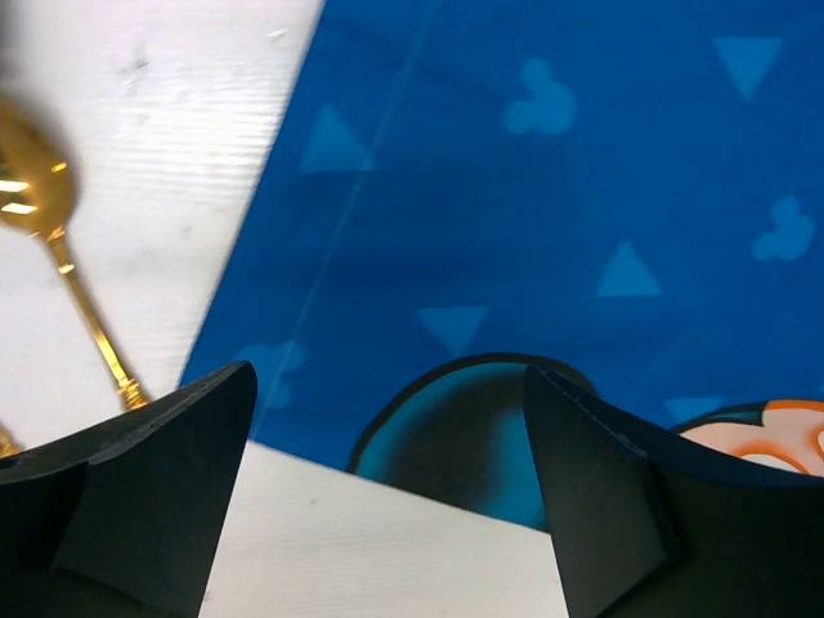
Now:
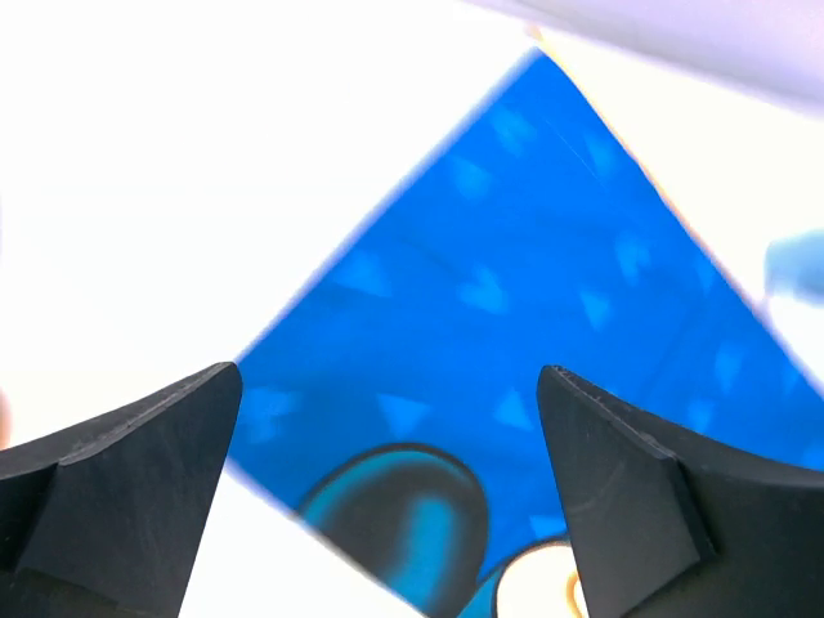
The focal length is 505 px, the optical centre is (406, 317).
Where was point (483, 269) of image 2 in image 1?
out of view
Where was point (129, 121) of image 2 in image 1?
out of view
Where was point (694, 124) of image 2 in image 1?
out of view
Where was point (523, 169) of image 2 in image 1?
out of view
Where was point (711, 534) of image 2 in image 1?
on the gripper
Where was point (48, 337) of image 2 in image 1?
[95, 36]
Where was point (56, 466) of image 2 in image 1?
on the gripper
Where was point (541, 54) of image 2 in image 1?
out of view
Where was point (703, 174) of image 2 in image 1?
out of view
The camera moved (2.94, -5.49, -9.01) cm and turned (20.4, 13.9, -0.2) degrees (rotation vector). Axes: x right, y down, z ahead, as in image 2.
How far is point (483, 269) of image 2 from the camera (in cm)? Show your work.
Match in image 1: out of view, so can't triangulate
Depth by eye ~ 39.0 cm
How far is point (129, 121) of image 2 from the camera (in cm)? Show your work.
Match in image 1: out of view, so can't triangulate
Depth by eye ~ 30.6 cm
